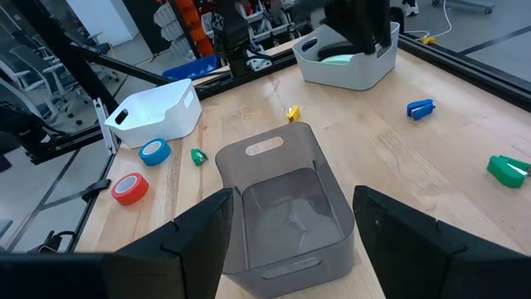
1. The bin near (277, 183): nearer than 0.5 metres to the end effector's fingertips? True or false?
true
